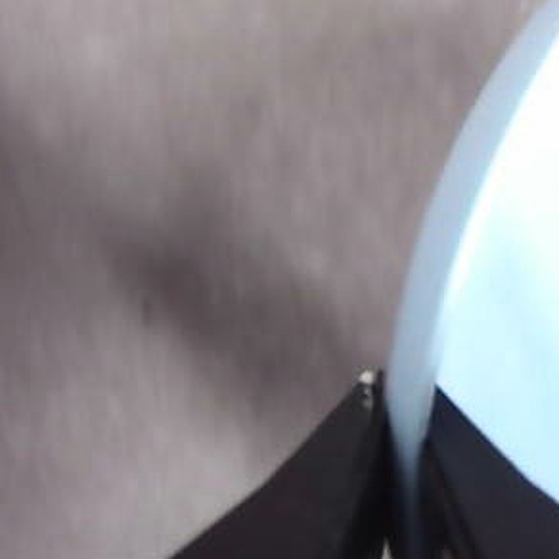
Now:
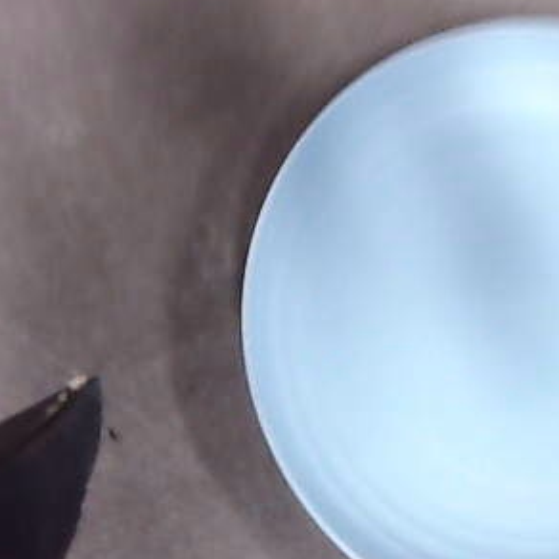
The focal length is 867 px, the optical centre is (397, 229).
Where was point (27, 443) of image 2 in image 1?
on the gripper
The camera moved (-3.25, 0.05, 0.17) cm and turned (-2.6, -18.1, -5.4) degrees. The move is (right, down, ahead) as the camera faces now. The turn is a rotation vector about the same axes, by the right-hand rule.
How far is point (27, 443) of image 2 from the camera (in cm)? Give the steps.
In image 1: it moves with the camera, so can't triangulate
Depth ≈ 10.7 cm
